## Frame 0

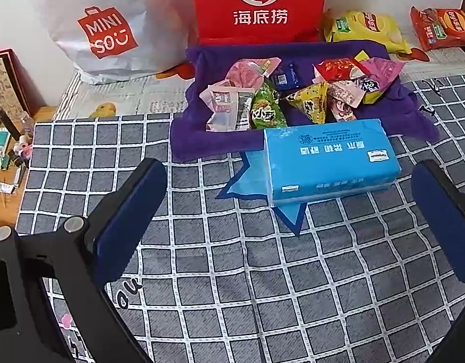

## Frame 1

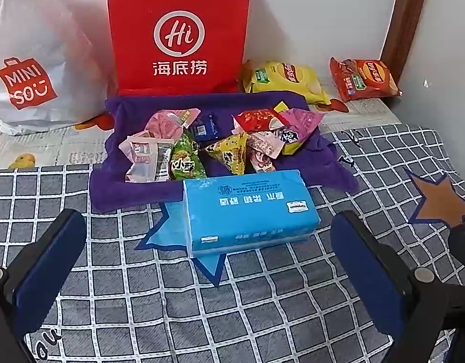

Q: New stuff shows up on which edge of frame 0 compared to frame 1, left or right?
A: left
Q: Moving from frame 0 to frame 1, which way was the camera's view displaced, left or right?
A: right
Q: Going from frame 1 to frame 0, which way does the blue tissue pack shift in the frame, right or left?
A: right
